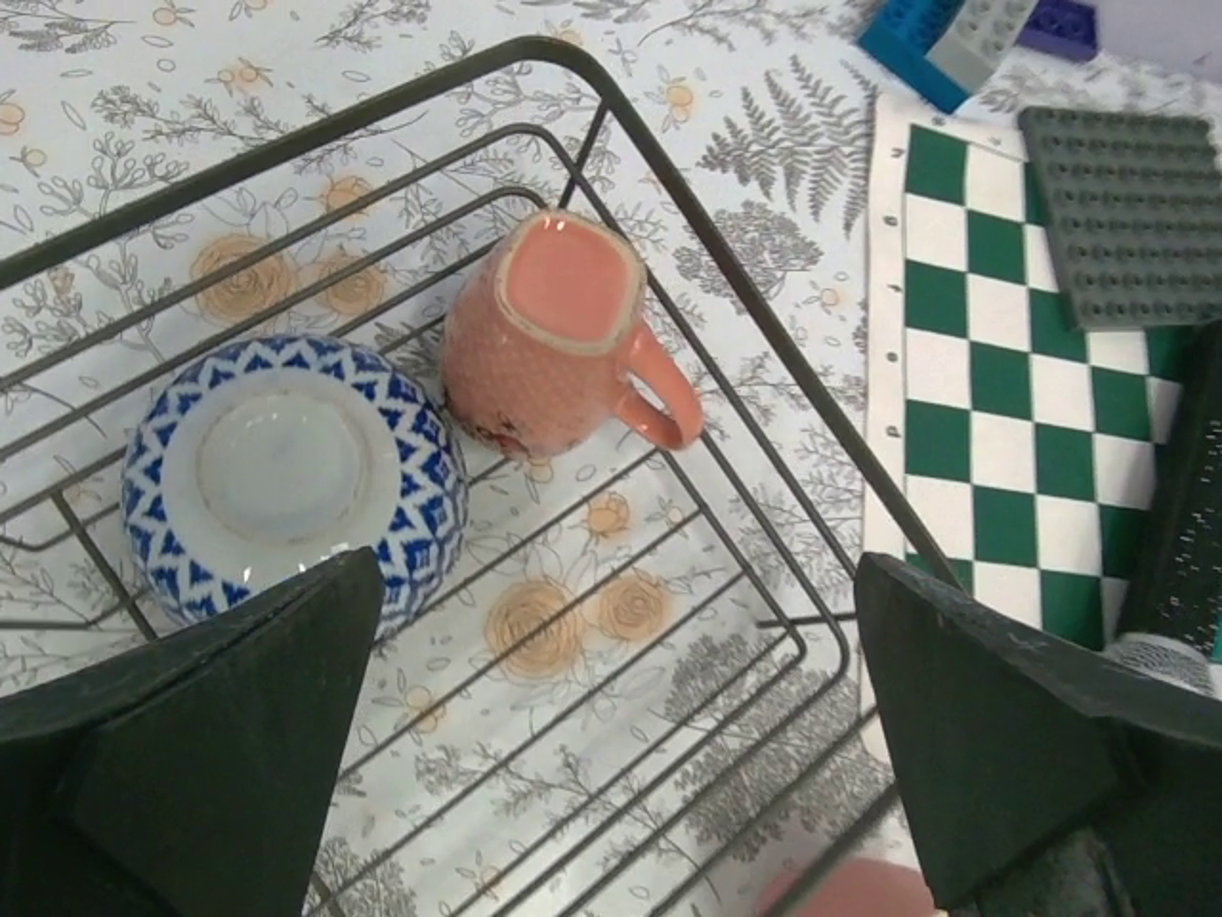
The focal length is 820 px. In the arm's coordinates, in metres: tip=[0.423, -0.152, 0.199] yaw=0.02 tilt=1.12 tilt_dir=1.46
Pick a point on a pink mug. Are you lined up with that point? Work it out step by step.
Pink mug: pixel (548, 335)
Where the gripper would land, going straight down: (493, 618)
Error right in the image ≈ 0.000 m
Error up in the image ≈ 0.074 m
Image right, in the arm's axes = (cos(yaw), sin(yaw)) = (cos(0.02), sin(0.02)) = (1.000, 0.020)
Image up, in the arm's axes = (-sin(yaw), cos(yaw)) = (-0.020, 1.000)
Move = error right × image right + error up × image up = 0.000 × (1.000, 0.020) + 0.074 × (-0.020, 1.000) = (-0.001, 0.074) m
New position = tip + move = (0.423, -0.152) + (-0.001, 0.074) = (0.422, -0.078) m
Distance to move = √((-0.001)² + 0.074²) = 0.074 m
Lined up (within 0.02 m)? 0.074 ≥ 0.02, so no
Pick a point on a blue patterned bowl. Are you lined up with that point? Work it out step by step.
Blue patterned bowl: pixel (294, 467)
Where the gripper would land, going straight down: (493, 618)
Error right in the image ≈ -0.068 m
Error up in the image ≈ 0.039 m
Image right, in the arm's axes = (cos(yaw), sin(yaw)) = (cos(0.02), sin(0.02)) = (1.000, 0.020)
Image up, in the arm's axes = (-sin(yaw), cos(yaw)) = (-0.020, 1.000)
Move = error right × image right + error up × image up = -0.068 × (1.000, 0.020) + 0.039 × (-0.020, 1.000) = (-0.069, 0.038) m
New position = tip + move = (0.423, -0.152) + (-0.069, 0.038) = (0.354, -0.114) m
Distance to move = √((-0.069)² + 0.038²) = 0.079 m
Lined up (within 0.02 m)? 0.079 ≥ 0.02, so no
